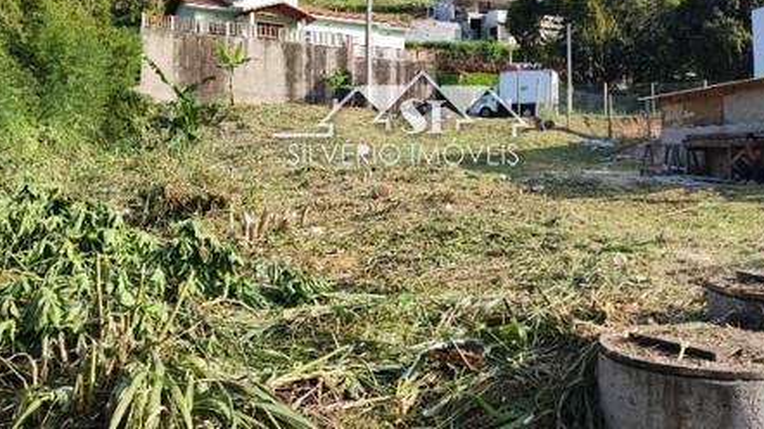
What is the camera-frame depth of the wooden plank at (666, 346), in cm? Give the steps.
Opposite edges: (626, 336), (717, 360)
Actual size parallel to the image plane ≈ 30.7 cm
Size in pixels = √((717 − 626)² + (360 − 336)²) = 94 px
Focal length ≈ 840 px
Depth = focal length × actual size ÷ size in pixels = 840 × 30.7 ÷ 94 = 274.3 cm
